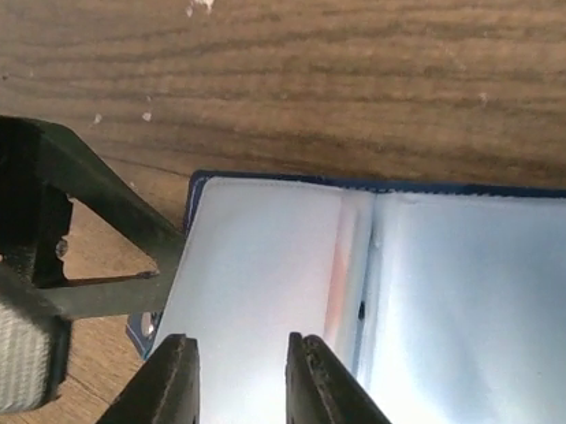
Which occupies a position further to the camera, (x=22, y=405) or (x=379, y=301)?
(x=379, y=301)

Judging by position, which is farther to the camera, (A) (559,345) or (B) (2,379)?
(A) (559,345)

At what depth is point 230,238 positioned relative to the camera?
0.17m

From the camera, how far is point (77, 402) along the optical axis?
227mm

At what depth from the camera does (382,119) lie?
17.2 centimetres

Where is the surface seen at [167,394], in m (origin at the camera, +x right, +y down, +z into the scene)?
(-0.016, 0.025, 0.073)

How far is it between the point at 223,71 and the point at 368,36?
0.06 m

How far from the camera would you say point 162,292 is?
0.15 metres

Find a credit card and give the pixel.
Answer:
[347, 259]

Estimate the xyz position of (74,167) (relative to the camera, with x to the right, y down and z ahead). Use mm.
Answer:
(-63, -13, 157)

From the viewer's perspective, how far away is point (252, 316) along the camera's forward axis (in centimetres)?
15.2

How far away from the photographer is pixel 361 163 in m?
0.17

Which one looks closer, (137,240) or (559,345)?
(559,345)

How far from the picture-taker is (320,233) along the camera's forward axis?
0.16m

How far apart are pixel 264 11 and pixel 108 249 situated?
4.70 inches

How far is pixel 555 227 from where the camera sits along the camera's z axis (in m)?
0.13

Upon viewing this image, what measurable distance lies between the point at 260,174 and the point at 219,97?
38 mm

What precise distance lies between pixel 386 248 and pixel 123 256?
11.9 cm
